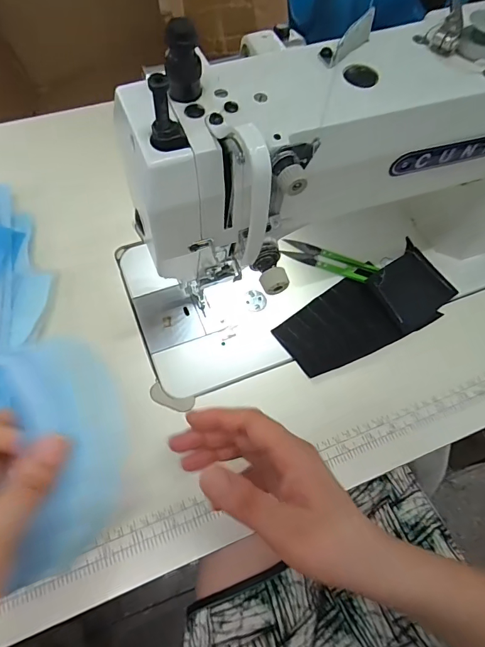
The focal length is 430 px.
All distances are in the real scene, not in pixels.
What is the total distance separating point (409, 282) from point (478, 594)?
10.39 inches

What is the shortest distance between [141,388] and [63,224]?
0.204 metres

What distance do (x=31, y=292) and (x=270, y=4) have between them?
49.1cm

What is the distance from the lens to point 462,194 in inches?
15.97

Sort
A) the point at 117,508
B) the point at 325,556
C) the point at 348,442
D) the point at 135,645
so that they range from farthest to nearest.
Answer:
the point at 135,645 → the point at 348,442 → the point at 117,508 → the point at 325,556

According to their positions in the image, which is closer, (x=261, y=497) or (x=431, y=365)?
(x=261, y=497)

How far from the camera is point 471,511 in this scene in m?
1.042

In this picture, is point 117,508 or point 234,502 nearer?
point 234,502

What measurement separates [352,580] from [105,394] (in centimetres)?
24.2

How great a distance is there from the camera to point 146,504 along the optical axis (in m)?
0.343

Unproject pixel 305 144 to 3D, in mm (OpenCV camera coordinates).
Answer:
(34, -97, 232)

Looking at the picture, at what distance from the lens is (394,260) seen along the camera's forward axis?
439mm

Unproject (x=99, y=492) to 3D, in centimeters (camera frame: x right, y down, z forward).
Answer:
(-11.4, 13.4, 34.1)

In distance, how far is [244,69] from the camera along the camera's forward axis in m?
0.252

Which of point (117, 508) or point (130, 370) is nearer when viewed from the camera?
point (117, 508)

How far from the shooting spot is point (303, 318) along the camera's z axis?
425 millimetres

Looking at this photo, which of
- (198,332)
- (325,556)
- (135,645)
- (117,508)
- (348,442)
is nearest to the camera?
(325,556)

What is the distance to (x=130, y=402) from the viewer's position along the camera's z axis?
0.379 meters

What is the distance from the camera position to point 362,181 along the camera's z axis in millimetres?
287

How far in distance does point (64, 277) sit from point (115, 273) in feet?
0.163

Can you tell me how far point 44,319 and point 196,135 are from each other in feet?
0.830

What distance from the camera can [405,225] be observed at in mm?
485

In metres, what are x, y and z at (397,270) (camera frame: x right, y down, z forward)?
(0.156, -0.053, 0.430)
